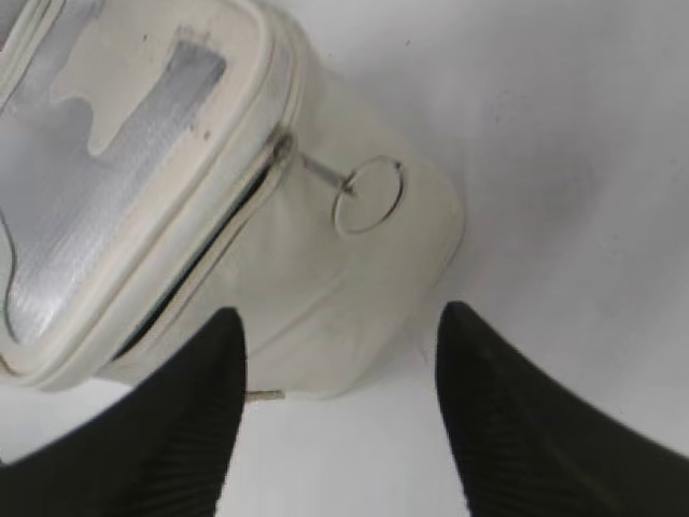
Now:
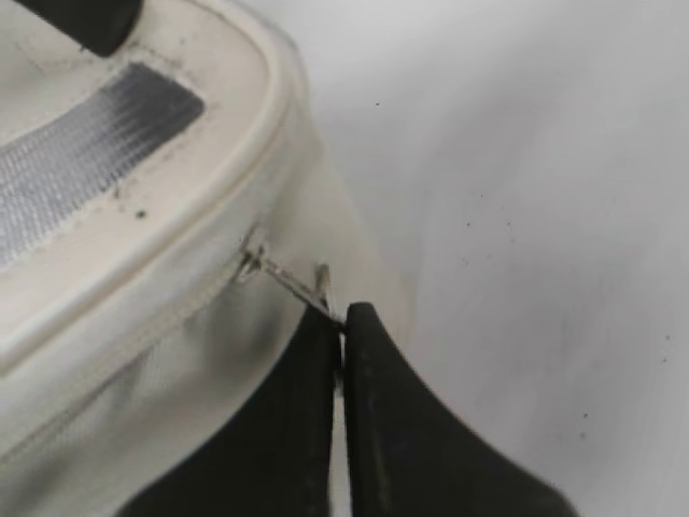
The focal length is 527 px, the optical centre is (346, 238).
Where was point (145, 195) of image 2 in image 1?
[206, 124]
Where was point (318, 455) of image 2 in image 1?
on the gripper
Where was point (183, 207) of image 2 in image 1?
[227, 123]
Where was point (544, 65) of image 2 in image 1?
out of view
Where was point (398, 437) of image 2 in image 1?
on the gripper
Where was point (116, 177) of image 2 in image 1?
[188, 121]
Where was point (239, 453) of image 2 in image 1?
on the gripper
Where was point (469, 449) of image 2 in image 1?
on the gripper
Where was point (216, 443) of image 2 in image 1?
on the gripper
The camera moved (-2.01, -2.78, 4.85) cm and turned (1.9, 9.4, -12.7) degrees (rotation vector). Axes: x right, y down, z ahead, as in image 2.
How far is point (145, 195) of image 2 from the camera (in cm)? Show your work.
Same point in image 1: (206, 124)
Lens distortion: small
Corrected for the turn = (206, 124) rotated by (-1.9, -9.4, 12.7) degrees = (139, 97)
Disparity in y = 97 − 195 = -98 px
Pixels from centre = 97 − 238 = -141 px
Depth = (focal length × move down − pixels from centre × move ahead) ÷ disparity = (527 × (-2.78) − (-141) × 4.85) ÷ (-98) = (-1465.06 − (-683.85)) ÷ (-98) = -781.21 ÷ (-98) = 8.0 cm
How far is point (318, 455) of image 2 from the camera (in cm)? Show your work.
Same point in image 1: it moves with the camera, so can't triangulate
Depth by eye ≈ 6.8 cm
